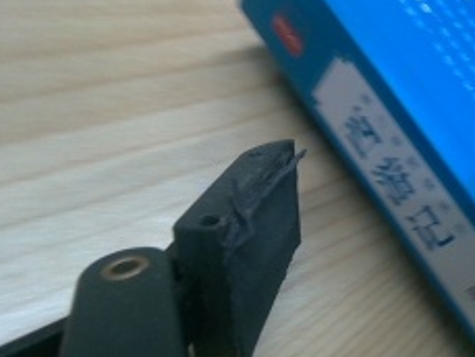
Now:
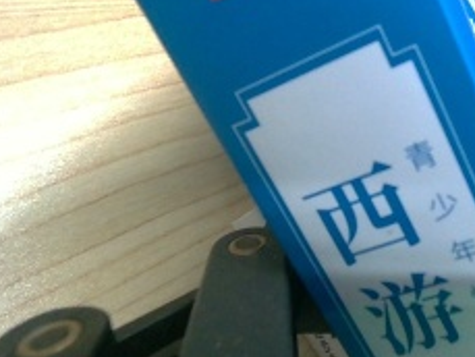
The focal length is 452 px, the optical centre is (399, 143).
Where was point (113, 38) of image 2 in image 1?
hidden
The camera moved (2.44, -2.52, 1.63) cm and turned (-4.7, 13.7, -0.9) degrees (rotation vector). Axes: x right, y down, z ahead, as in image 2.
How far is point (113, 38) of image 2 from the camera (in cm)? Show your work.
Match in image 1: hidden, so can't triangulate
Depth by eye ≈ 13.1 cm
